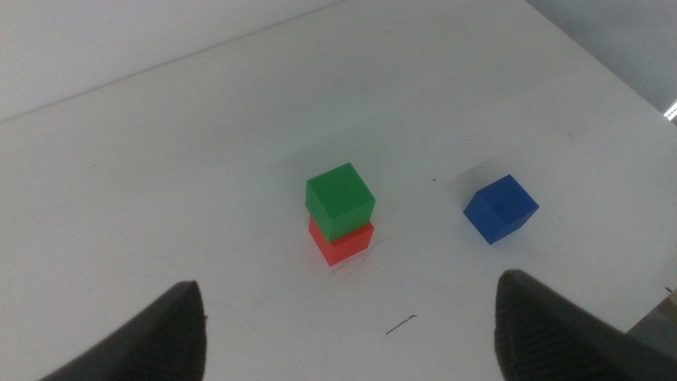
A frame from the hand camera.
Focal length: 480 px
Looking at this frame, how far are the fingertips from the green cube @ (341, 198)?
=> About 329 mm.
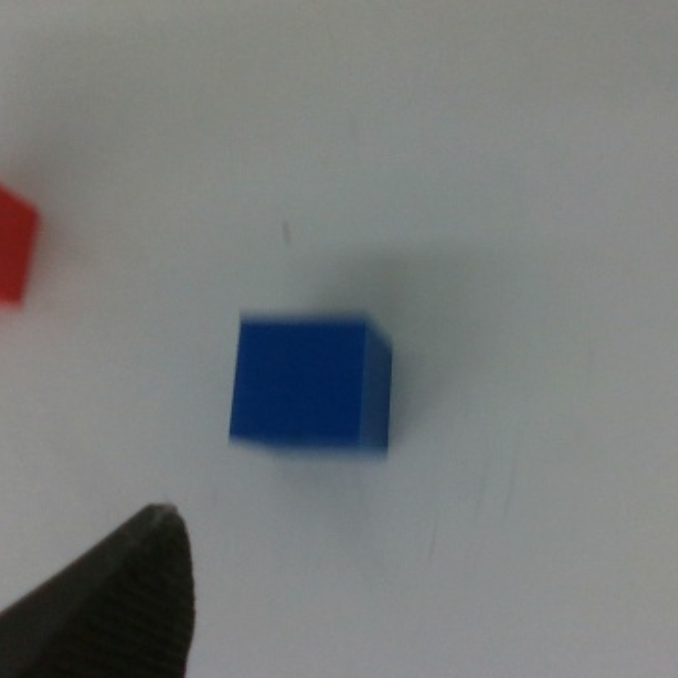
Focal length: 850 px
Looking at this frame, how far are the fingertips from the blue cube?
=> About 193 mm.
